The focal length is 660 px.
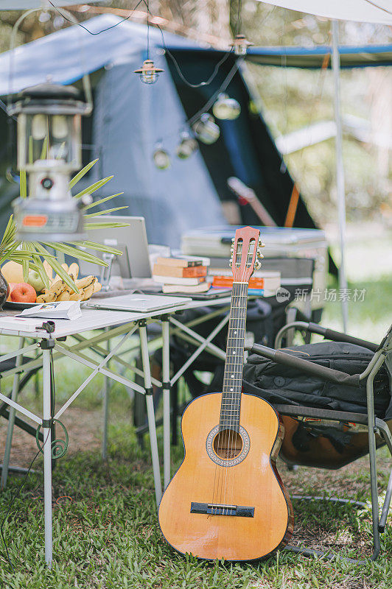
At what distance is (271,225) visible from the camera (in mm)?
6859

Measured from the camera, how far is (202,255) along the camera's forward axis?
406 centimetres

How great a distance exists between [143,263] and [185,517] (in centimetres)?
136

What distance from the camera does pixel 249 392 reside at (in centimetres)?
245

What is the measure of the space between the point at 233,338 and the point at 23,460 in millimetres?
1432

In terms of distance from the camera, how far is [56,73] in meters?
4.73

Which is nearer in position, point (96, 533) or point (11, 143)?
point (96, 533)

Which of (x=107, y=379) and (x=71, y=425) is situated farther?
(x=71, y=425)

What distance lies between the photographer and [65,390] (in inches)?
169

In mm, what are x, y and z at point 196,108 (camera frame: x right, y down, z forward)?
(3, -1628, 5777)

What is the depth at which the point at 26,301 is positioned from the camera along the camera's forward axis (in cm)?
258

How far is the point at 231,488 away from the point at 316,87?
14.5 metres

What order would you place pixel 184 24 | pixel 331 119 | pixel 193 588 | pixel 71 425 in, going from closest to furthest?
pixel 193 588 < pixel 71 425 < pixel 184 24 < pixel 331 119

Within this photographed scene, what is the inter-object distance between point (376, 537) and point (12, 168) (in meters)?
3.24

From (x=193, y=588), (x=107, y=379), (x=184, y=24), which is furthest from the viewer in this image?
(x=184, y=24)

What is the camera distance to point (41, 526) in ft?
8.09

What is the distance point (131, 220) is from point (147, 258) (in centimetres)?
21

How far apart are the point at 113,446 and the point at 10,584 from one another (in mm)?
1361

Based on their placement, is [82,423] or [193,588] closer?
[193,588]

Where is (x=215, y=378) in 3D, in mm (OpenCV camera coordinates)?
(92, 399, 3121)

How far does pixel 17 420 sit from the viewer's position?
290cm

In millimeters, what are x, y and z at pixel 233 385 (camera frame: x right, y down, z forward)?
(133, 325, 2361)

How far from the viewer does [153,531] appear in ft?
7.97
